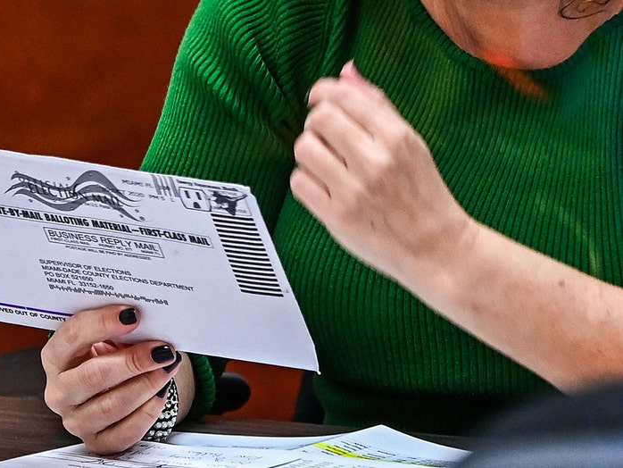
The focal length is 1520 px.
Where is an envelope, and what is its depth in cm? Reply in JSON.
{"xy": [100, 248], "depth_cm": 82.8}
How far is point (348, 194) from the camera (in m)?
0.793
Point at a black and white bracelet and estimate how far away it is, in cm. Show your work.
Location: (165, 417)
Edges: (154, 441), (174, 379)
Apparent span = √((174 − 154)² + (441 − 379)²) = 65 px
Physical span ≈ 4.0 cm
Distance = focal length × physical span ÷ apparent span = 1520 × 4.0 ÷ 65 = 93.5 cm
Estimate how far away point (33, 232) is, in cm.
83.5
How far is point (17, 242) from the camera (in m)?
0.843
